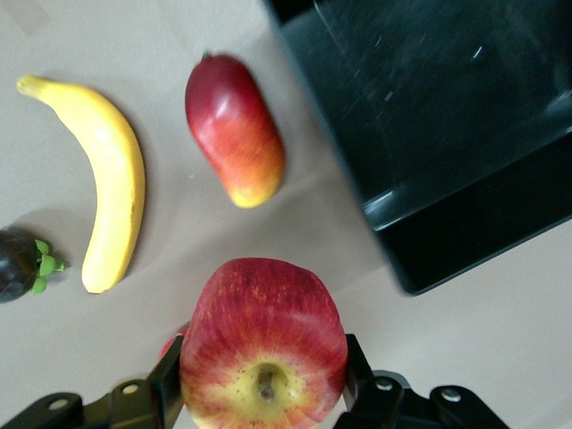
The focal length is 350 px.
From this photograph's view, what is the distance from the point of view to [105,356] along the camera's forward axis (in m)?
0.38

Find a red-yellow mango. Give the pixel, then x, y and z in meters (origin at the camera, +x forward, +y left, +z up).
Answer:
[234, 129], at (0.250, 0.039, 0.064)

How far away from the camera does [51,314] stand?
0.35 metres

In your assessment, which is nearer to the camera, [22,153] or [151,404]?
[151,404]

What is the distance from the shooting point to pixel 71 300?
1.144ft

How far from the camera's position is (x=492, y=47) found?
0.30 m

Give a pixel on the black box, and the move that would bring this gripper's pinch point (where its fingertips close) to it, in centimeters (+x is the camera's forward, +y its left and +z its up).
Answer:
[429,135], offset (15.8, -14.2, 14.0)

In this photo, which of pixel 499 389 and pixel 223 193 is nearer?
pixel 223 193

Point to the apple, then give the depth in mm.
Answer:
(264, 343), 119 mm

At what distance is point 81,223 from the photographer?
0.32 metres

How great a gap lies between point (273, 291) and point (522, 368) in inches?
18.56

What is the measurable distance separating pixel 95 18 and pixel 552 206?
1.268 ft

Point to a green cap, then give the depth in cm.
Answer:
[47,265], 30.9 cm

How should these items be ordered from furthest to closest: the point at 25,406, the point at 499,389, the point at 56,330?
the point at 499,389
the point at 25,406
the point at 56,330

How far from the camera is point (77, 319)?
35.7 centimetres

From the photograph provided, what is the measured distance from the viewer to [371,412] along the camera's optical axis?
0.09 m

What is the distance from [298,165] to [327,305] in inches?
7.98

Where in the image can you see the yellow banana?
(112, 209)

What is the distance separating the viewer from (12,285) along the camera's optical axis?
0.29m

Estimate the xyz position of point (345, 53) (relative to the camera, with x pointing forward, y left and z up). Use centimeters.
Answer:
(29.0, -4.8, 13.9)

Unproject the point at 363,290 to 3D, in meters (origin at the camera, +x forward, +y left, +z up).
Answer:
(0.378, -0.081, -0.078)

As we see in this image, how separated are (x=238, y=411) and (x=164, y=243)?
241 mm
